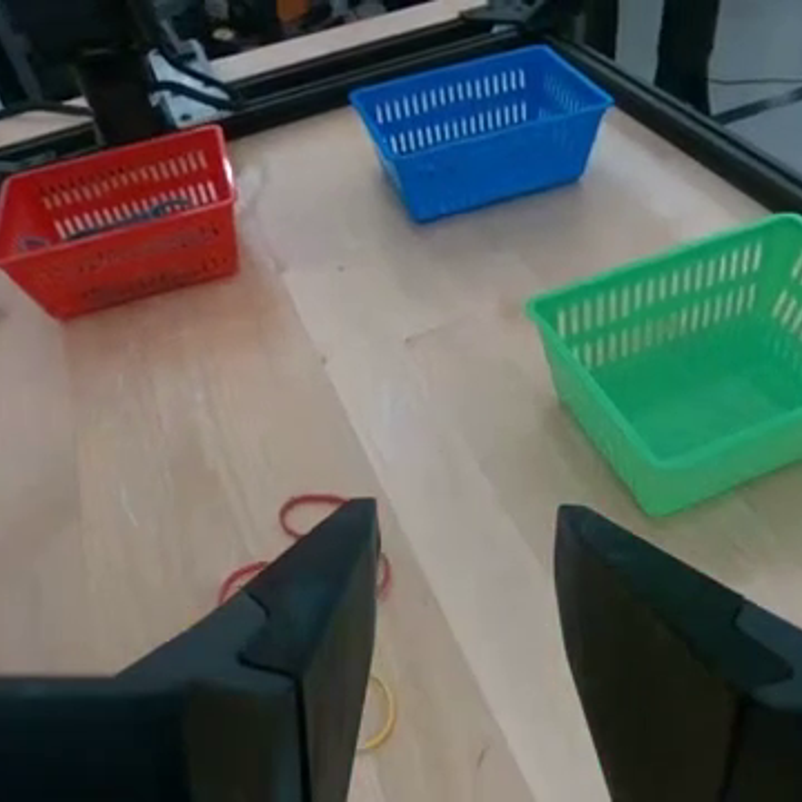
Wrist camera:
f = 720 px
Q1. Distance of the baskets seen at (747,355) from the lens?
A1. 375 mm or so.

Q2. State the lateral offset of the baskets seen at (747,355) with respect to the gripper tips.
A2. Roughly 168 mm right for the baskets seen at (747,355).

